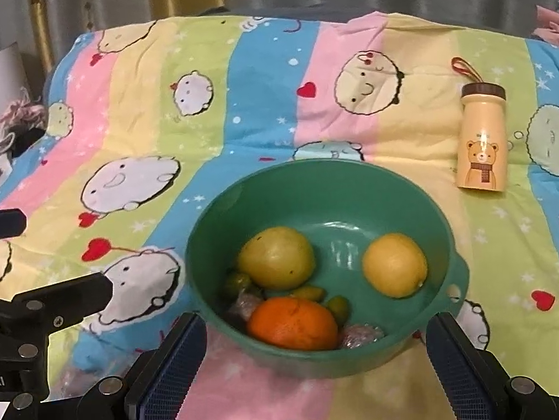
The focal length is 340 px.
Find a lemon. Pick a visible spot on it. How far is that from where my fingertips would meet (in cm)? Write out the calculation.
Where the fingertips would meet: at (320, 319), depth ≈ 12.9 cm
Lemon: at (395, 265), depth ≈ 27.3 cm
Ahead = object depth - fingertip depth = 27.3 - 12.9 = 14.4 cm
Right of the fingertips ≈ 6.3 cm
Down from the fingertips ≈ -0.4 cm
Distance = √(ahead² + right² + down²) = √(14.4² + 6.3² + (-0.4)²) = 15.7 cm
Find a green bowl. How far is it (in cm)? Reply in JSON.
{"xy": [340, 203], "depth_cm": 34.2}
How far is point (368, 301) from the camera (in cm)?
29.4
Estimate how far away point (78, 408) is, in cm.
6.0
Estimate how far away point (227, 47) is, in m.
0.464
